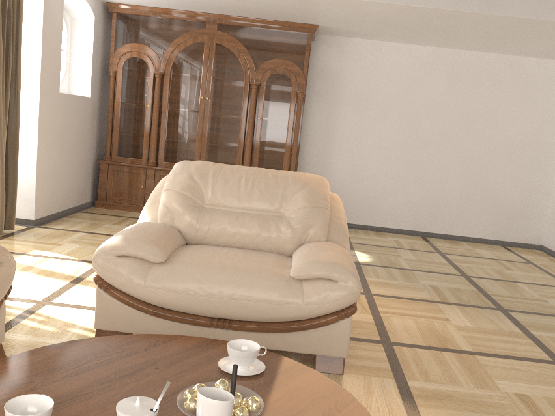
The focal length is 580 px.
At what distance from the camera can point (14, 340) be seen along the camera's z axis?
2805mm

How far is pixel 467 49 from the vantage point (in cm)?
686

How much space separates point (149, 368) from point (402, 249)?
4.78 m

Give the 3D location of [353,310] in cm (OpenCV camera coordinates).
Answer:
(36, 49, 274)

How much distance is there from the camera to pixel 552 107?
694 cm

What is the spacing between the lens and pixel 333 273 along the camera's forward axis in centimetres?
272

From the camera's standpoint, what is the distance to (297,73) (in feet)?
21.3

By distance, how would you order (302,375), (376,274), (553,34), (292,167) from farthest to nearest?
1. (292,167)
2. (553,34)
3. (376,274)
4. (302,375)

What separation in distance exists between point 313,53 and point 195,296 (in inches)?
193

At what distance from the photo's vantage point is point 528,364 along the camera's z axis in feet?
10.5

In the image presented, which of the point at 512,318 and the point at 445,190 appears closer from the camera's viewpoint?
the point at 512,318

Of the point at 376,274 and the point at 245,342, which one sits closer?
the point at 245,342

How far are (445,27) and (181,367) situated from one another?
4.93 metres

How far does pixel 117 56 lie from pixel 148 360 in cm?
541

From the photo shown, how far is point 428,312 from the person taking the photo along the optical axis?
3.98 metres

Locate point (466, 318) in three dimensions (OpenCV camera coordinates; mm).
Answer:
(1295, 761, 3934)

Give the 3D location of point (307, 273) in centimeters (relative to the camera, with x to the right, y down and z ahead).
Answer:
(14, 31, 274)

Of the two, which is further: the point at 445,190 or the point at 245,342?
the point at 445,190

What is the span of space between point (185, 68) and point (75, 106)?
128 centimetres

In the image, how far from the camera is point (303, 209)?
3261 millimetres

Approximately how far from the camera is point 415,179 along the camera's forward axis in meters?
7.13

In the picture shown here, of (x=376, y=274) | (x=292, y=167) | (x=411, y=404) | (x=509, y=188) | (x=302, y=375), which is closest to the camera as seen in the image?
(x=302, y=375)

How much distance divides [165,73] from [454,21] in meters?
3.15
